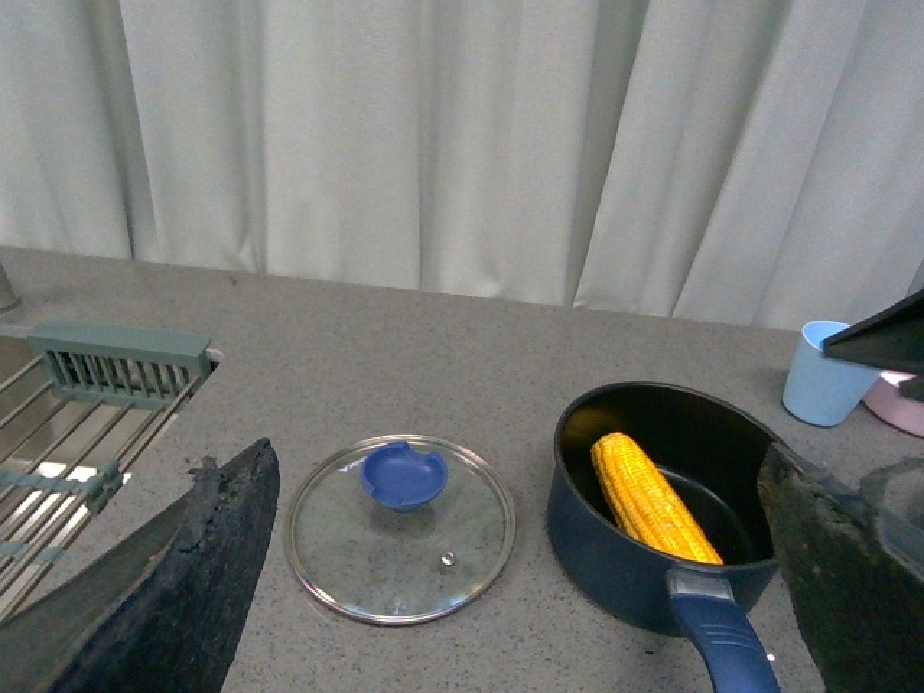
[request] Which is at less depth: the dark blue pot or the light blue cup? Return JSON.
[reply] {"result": "dark blue pot"}
